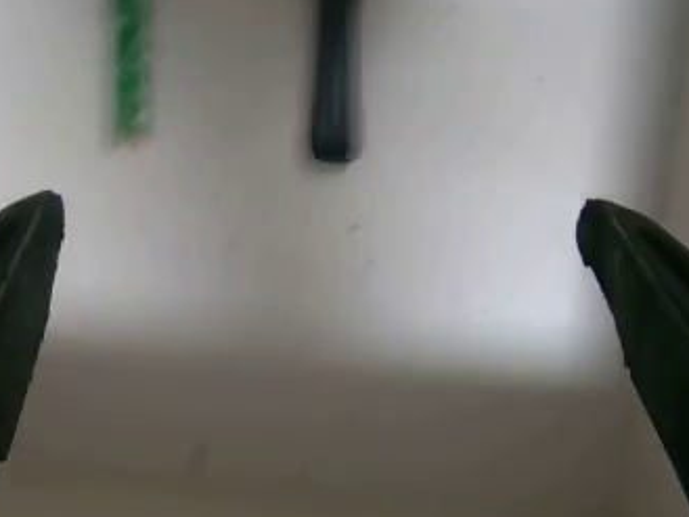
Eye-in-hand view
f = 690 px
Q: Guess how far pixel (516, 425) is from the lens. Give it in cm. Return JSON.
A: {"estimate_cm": 31.4}
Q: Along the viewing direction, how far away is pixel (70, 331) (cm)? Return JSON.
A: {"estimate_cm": 29.2}
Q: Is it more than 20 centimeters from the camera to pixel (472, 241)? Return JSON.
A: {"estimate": true}
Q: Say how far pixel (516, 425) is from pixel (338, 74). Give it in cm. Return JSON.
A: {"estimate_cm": 17.2}
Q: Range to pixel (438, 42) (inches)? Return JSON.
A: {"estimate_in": 11.4}
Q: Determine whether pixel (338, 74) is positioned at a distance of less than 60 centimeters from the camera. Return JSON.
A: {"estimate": true}
